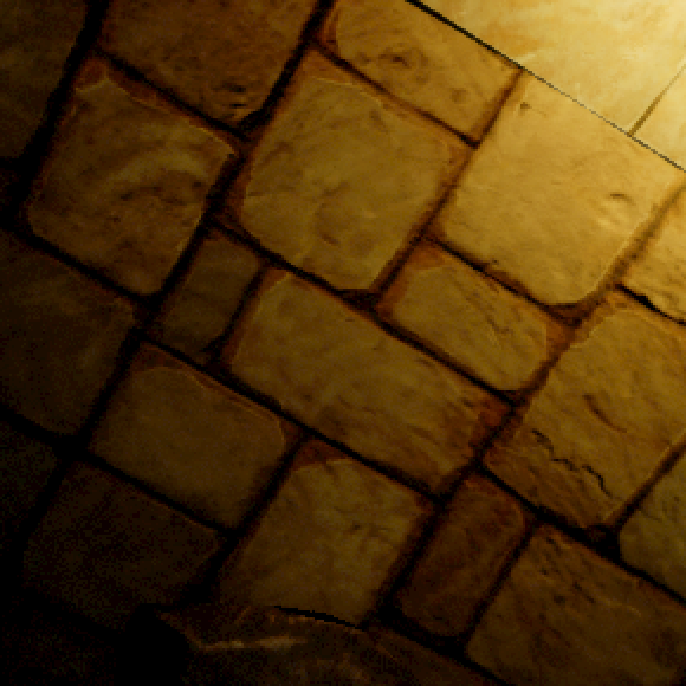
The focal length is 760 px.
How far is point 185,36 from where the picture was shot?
6.33 ft

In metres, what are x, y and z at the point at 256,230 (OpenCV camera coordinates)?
(-0.25, -0.33, 2.14)

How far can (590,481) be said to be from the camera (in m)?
2.38

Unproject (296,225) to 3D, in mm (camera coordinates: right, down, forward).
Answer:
(-130, -337, 2119)

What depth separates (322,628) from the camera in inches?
98.0

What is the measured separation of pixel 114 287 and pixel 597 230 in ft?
4.54

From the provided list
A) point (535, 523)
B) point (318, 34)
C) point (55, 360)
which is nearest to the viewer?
point (318, 34)

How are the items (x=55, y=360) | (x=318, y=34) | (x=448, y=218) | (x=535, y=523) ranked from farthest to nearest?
(x=535, y=523) > (x=55, y=360) > (x=448, y=218) > (x=318, y=34)

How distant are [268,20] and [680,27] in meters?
1.05

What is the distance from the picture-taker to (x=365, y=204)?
6.85 feet

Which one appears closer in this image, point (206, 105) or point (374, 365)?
point (206, 105)

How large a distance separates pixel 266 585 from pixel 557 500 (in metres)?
0.94

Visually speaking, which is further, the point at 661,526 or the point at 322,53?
the point at 661,526

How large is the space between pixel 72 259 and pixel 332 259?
76 centimetres

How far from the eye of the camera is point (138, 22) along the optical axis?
192 centimetres

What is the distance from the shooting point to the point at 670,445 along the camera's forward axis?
90.9 inches

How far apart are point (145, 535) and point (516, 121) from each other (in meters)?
1.65

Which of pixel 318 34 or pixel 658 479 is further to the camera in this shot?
pixel 658 479

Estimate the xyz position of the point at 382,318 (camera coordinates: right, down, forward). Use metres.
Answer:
(0.12, -0.08, 2.23)

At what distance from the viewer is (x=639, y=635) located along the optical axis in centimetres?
254

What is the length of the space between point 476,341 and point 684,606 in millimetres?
1124

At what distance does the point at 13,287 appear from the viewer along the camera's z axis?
2224 mm

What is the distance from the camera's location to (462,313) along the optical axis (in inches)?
86.2
